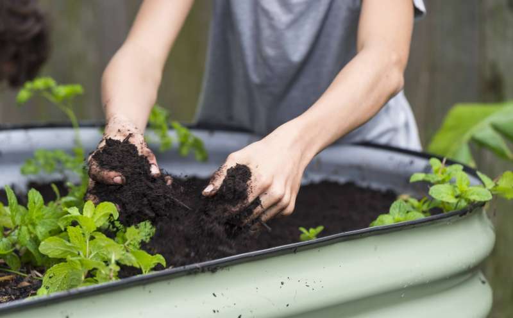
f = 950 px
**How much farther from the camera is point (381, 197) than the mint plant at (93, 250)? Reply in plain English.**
It's 2.0 ft farther away.

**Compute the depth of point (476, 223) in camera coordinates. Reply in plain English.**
Roughly 5.0 ft from the viewpoint.

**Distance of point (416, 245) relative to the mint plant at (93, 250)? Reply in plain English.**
1.6 ft or so.

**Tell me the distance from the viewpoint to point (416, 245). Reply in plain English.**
4.6 ft, roughly.

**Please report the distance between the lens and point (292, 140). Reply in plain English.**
About 4.8 ft.

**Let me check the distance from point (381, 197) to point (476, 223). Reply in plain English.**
It comes to 1.4 ft.

